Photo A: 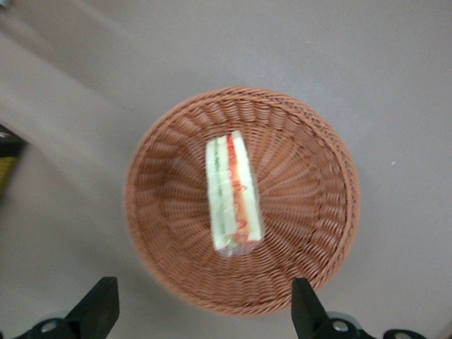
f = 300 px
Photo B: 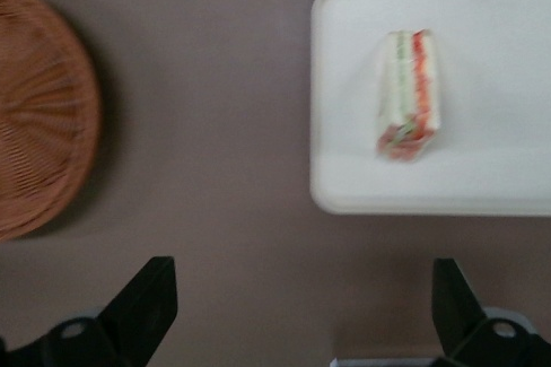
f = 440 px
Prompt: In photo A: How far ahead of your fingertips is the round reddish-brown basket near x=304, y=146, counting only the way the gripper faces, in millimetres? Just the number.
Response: 239

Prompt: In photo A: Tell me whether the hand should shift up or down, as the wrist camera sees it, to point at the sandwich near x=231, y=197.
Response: up

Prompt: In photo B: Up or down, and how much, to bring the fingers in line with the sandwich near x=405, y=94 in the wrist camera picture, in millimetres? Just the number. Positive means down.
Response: -35

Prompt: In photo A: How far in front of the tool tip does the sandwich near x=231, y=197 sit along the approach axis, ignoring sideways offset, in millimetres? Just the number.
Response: 158

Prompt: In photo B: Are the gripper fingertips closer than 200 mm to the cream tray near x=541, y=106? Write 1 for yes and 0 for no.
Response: 0

